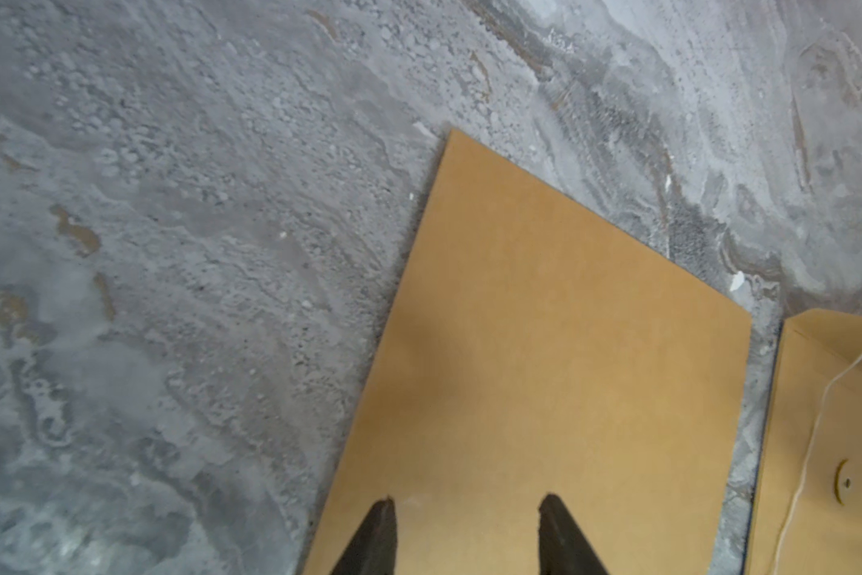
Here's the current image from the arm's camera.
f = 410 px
With respect to the fingers, the paper seen at (559, 361) is located on the right.
Along where the gripper points, the separation between its tips and the paper seen at (559, 361) is 2.3 in.
